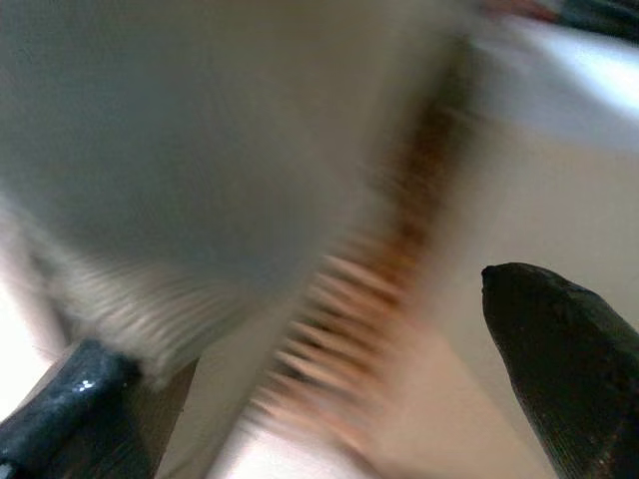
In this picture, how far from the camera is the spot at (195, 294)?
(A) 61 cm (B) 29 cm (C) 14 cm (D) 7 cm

D

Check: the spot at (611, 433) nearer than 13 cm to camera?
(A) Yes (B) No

A

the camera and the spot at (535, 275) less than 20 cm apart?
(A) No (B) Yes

B

